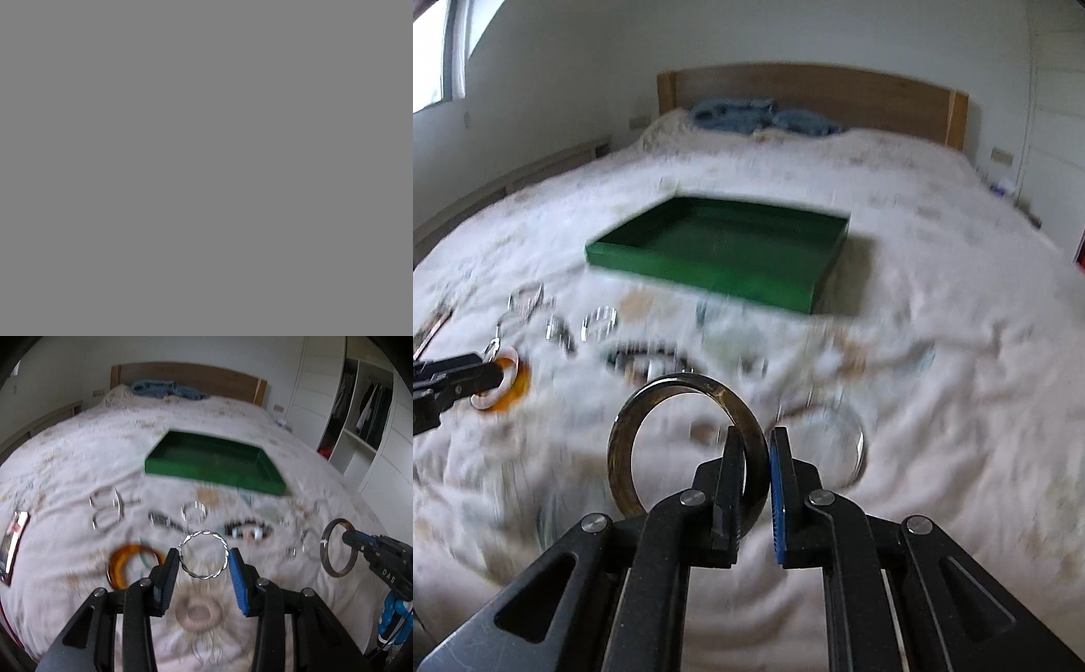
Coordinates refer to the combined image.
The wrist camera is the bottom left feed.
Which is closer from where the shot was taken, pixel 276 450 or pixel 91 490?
pixel 91 490

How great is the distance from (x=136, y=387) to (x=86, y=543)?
152.1cm

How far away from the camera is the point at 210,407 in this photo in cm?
115.9

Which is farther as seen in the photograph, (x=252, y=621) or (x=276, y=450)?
(x=276, y=450)

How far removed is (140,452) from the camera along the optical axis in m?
0.365

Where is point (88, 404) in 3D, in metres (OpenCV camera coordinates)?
(-1.476, -1.343, 1.256)

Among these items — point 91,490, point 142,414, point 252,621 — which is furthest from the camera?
point 142,414

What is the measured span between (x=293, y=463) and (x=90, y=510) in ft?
2.057

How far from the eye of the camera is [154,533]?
0.688ft

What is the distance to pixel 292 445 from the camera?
747 mm

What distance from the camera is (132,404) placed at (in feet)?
3.384

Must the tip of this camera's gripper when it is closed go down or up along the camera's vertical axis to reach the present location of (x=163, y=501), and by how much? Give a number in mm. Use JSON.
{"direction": "up", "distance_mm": 49}

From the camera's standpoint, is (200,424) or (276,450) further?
(200,424)

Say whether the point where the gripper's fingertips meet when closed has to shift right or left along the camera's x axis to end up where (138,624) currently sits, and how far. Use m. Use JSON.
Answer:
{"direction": "left", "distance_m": 0.024}

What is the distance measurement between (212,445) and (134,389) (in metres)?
1.263

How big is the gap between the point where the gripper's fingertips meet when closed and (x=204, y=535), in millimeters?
90

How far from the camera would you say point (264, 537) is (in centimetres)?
23.4

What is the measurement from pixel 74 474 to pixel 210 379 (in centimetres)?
178.3

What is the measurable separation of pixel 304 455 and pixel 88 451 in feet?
2.974

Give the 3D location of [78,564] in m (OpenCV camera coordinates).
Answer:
(-0.165, 0.070, 0.150)

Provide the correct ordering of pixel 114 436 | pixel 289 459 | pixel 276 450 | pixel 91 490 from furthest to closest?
pixel 276 450 > pixel 289 459 > pixel 114 436 > pixel 91 490

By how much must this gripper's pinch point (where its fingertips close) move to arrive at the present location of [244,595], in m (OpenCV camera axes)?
(0.019, 0.007, -0.063)

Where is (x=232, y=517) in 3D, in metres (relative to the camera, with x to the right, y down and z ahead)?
(0.045, 0.012, 0.255)

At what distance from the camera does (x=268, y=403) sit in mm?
1665

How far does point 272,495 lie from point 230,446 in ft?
0.756

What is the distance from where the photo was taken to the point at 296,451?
65.3 centimetres

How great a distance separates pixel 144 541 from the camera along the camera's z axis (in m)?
0.199
